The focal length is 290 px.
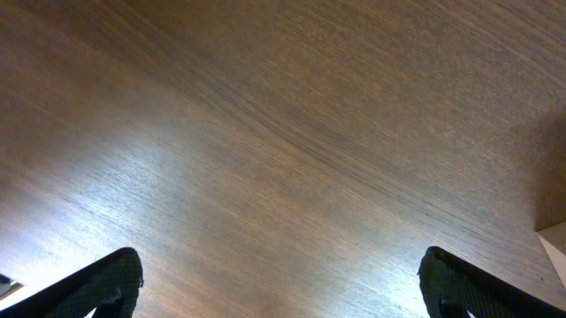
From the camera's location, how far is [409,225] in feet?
1.011

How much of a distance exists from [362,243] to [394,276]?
58 millimetres

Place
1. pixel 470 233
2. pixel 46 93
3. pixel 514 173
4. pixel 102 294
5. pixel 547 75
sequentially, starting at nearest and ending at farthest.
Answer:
1. pixel 102 294
2. pixel 547 75
3. pixel 514 173
4. pixel 470 233
5. pixel 46 93

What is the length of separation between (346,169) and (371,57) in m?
0.111

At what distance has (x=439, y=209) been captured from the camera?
0.298 meters

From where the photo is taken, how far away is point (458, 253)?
0.310 metres

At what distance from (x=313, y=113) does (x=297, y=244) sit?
0.503 ft

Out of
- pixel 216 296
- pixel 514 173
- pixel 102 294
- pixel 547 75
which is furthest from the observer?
pixel 216 296

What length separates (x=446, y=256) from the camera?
0.083 meters

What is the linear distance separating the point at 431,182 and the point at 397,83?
10.7 centimetres

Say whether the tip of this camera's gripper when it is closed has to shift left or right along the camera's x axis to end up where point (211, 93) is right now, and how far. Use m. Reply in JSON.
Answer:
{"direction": "left", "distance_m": 0.073}

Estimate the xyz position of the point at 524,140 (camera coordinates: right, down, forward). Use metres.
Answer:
(0.225, -0.019, 0.266)

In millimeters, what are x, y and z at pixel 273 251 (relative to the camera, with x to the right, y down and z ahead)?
(-12, 109, 343)

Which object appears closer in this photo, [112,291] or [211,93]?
[112,291]

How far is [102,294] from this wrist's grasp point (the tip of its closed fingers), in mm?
51

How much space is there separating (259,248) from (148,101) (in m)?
0.210

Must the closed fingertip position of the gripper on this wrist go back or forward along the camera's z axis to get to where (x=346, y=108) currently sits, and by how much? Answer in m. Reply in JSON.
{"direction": "forward", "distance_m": 0.185}

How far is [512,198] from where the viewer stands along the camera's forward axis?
0.283 metres

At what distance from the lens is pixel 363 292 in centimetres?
34.3

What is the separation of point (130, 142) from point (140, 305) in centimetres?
24.1

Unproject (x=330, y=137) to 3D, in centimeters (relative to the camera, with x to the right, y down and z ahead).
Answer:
(4.7, -2.3, 29.2)

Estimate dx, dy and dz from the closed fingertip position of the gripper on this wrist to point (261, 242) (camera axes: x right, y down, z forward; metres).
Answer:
(-0.026, 0.065, 0.246)

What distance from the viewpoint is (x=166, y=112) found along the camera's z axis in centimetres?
30.9

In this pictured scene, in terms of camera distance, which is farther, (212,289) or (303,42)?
(212,289)

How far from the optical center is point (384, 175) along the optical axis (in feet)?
0.969

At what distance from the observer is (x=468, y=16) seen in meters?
0.243

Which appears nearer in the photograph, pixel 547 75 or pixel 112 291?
pixel 112 291
